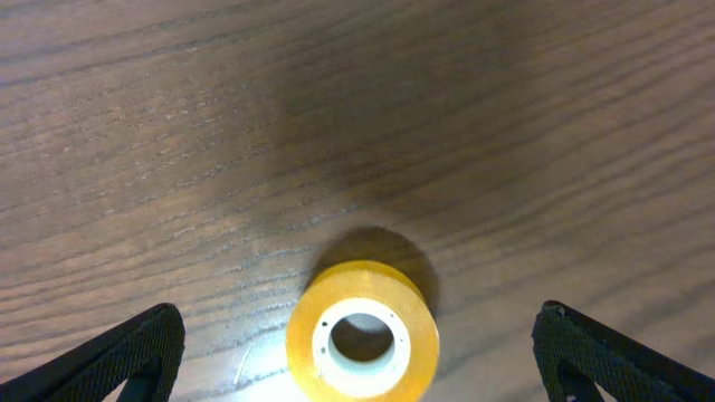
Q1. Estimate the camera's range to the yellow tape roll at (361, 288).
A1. approximately 0.128 metres

